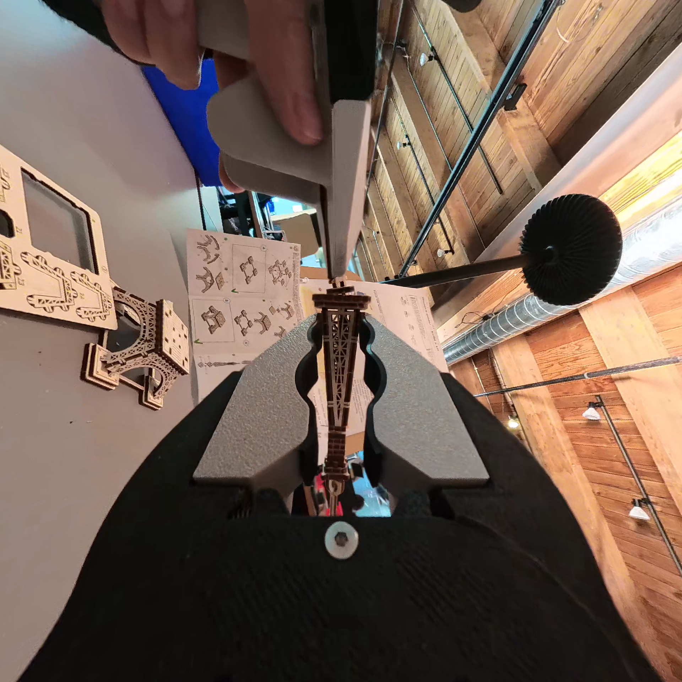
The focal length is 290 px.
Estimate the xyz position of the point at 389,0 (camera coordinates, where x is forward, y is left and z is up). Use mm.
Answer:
(4095, -694, 4877)

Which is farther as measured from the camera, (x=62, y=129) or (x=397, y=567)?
(x=62, y=129)

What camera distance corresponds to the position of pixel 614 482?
275.8 cm

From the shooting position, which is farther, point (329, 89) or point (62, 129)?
point (62, 129)

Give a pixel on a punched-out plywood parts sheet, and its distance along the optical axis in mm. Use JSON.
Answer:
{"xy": [55, 265], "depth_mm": 166}

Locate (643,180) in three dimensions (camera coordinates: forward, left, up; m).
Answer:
(1.617, -1.708, 0.907)

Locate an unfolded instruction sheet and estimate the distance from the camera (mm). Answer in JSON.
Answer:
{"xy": [243, 291], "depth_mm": 428}

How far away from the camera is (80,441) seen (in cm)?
16.5

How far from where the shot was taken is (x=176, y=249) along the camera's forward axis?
38.4 cm

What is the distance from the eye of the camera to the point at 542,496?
0.060 meters

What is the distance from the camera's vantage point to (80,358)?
17.9cm

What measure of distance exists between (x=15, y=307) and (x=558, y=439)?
409.2 cm

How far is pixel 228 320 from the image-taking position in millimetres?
399

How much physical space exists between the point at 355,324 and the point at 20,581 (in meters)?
0.179

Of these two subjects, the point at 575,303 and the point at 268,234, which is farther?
the point at 268,234

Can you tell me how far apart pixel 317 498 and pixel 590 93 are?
360.1 centimetres

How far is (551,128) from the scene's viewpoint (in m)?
2.645

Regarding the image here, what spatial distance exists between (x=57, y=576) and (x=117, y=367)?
11.1 centimetres

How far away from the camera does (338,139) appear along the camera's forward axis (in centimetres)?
10.5
